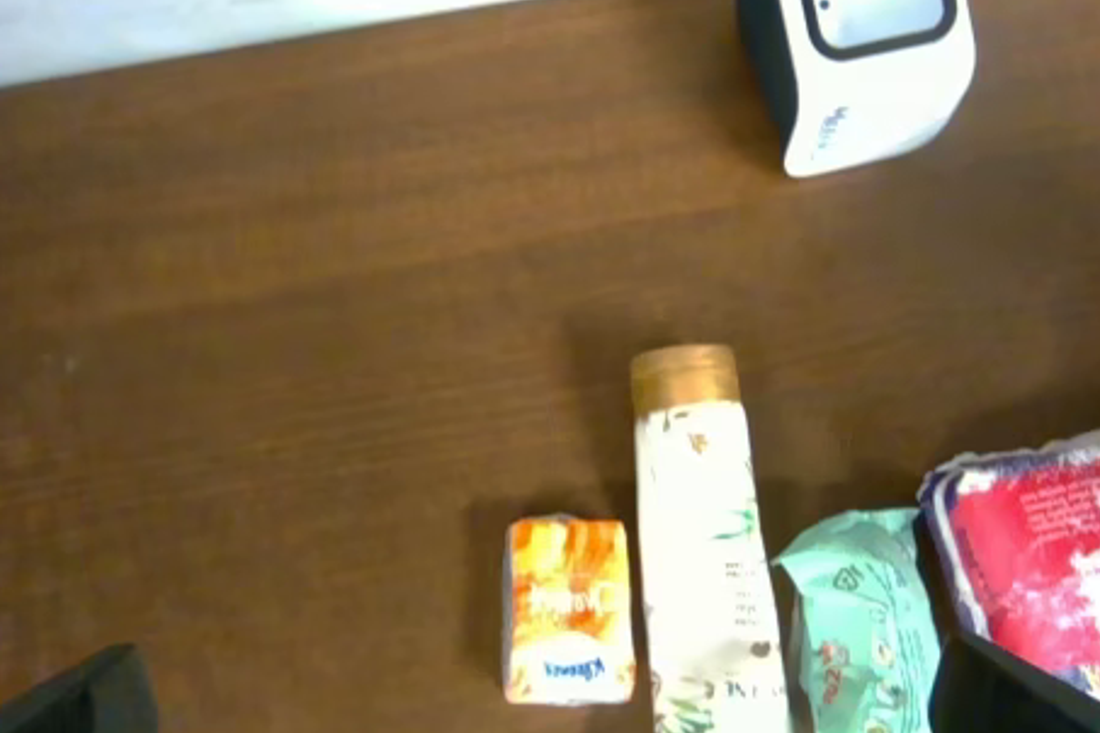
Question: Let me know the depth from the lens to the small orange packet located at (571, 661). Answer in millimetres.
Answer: approximately 332 millimetres

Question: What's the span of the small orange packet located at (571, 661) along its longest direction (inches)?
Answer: approximately 3.1 inches

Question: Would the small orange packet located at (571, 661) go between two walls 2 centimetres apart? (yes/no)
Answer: no

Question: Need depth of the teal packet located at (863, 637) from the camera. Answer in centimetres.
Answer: approximately 31.2 centimetres

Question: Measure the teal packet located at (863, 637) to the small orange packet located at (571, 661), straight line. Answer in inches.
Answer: approximately 4.6 inches

